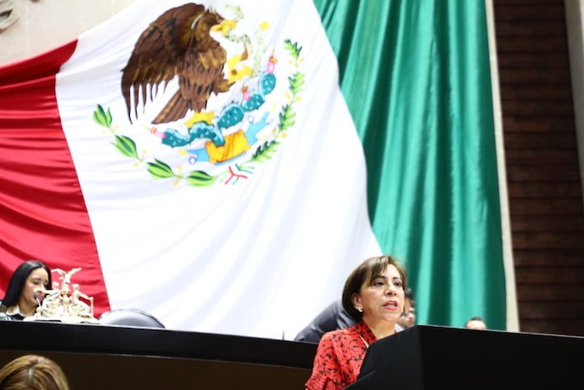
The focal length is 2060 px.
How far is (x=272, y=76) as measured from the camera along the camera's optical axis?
14.2 metres

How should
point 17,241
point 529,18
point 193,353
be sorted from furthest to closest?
1. point 529,18
2. point 17,241
3. point 193,353

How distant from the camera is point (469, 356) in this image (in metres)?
3.53

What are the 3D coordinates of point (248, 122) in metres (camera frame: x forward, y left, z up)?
(14.18, 0.30, 0.50)

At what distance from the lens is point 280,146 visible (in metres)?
14.0

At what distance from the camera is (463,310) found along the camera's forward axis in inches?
531

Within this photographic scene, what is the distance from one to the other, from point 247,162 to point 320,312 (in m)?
1.37

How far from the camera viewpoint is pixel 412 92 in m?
14.1

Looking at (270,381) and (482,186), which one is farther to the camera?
(482,186)

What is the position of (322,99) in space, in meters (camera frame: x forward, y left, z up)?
(14.09, -0.21, 0.65)

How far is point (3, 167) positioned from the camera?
43.3 ft

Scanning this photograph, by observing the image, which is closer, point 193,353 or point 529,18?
point 193,353

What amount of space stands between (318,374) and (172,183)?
836 cm

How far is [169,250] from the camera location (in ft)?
44.4

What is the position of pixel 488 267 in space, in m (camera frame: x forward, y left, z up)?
(13.53, -1.29, -0.47)

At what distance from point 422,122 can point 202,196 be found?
5.17ft

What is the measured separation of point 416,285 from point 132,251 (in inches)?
74.0

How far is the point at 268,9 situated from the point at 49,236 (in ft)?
7.79

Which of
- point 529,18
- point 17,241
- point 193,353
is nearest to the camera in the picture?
point 193,353

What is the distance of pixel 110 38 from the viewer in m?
14.0

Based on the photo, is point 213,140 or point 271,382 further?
point 213,140

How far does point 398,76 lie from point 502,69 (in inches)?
54.1

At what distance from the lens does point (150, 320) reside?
30.9ft
